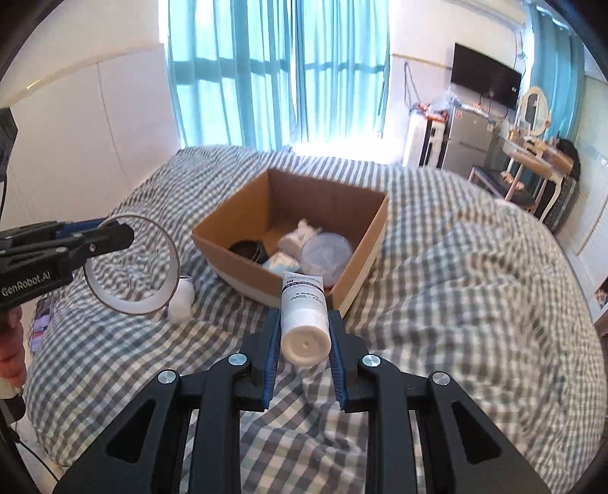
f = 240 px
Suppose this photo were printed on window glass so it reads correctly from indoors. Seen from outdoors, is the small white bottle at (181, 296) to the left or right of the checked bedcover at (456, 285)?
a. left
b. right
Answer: b
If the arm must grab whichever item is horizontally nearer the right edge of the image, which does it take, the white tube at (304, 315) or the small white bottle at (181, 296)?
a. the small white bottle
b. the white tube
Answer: b
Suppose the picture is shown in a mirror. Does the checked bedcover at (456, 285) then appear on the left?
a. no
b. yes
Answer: b
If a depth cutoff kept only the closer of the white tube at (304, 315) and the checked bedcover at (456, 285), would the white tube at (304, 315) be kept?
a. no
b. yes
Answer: b
